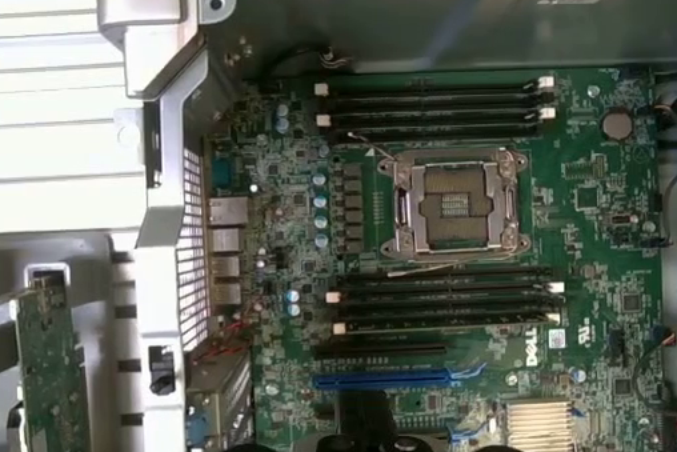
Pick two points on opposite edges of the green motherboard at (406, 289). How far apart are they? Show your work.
Actual span ≈ 28.7 cm
Opposite edges: (241, 294), (660, 282)
Apparent span = sqrt((660 - 241)^2 + (294 - 282)^2) = 419 px
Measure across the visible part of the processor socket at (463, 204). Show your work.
Actual span ≈ 8.1 cm
Opposite edges: (395, 206), (516, 203)
Apparent span = sqrt((516 - 395)^2 + (206 - 203)^2) = 121 px
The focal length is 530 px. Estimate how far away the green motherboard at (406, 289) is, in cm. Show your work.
Depth = focal length * actual span / apparent span = 530 * 28.7 / 419 = 36.3 cm
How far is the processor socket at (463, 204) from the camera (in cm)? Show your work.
Depth = focal length * actual span / apparent span = 530 * 8.1 / 121 = 35.5 cm
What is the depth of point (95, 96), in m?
0.375
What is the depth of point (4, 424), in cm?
37.2
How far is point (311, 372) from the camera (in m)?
0.358
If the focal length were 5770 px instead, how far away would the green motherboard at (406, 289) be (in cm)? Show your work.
Depth = focal length * actual span / apparent span = 5770 * 28.7 / 419 = 395.2 cm
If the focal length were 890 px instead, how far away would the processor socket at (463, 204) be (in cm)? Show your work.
Depth = focal length * actual span / apparent span = 890 * 8.1 / 121 = 59.6 cm
